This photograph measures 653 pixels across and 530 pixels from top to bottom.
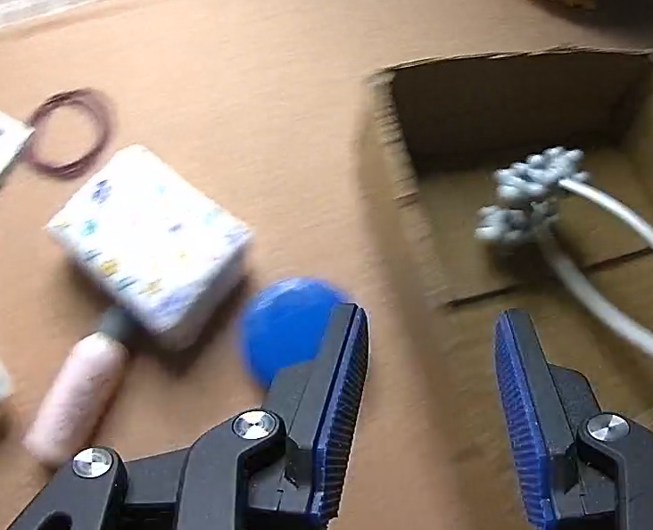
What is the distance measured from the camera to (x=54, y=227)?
21.5 cm

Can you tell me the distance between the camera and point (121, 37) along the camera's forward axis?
0.958 feet

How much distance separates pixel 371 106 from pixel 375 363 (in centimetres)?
10.7

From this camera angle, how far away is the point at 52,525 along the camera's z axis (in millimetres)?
67

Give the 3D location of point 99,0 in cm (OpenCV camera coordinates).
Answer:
(-15.4, -16.0, 30.5)

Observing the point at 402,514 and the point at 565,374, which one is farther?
the point at 402,514

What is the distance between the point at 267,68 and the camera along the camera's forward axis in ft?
0.96

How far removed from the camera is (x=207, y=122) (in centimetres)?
27.3

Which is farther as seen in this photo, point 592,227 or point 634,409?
point 592,227

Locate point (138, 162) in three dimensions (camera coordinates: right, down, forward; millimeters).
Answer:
(-84, -42, 230)

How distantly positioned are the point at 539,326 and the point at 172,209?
0.554 ft

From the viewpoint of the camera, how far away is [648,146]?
0.862 feet

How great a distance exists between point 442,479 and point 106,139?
0.737 feet

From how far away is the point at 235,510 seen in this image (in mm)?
70

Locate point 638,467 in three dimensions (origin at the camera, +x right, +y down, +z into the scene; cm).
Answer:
(4.3, 3.1, 6.7)

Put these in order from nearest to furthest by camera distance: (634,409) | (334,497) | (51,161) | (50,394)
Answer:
(334,497), (50,394), (634,409), (51,161)

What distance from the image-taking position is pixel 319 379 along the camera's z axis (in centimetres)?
9.8

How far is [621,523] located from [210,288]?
180mm

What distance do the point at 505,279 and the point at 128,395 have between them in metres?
0.17

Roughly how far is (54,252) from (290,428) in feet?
0.65

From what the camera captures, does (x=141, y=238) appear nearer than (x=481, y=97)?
Yes

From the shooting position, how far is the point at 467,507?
20.7cm

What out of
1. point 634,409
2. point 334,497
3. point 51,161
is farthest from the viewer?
point 51,161
